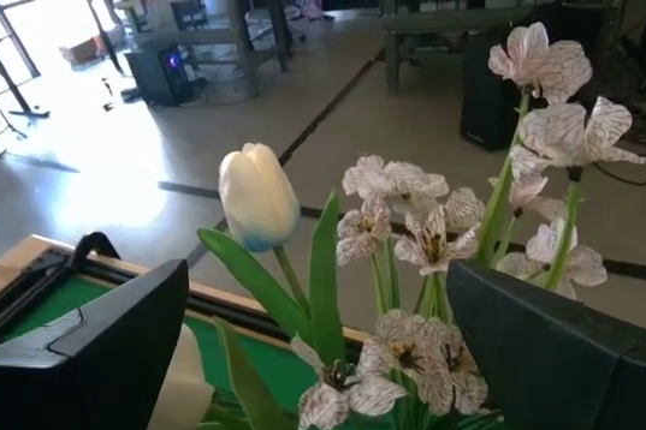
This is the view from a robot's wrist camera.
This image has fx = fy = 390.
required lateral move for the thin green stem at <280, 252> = left
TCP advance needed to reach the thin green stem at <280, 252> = 2.4 inches
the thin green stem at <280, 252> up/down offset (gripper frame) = 0.9 inches down
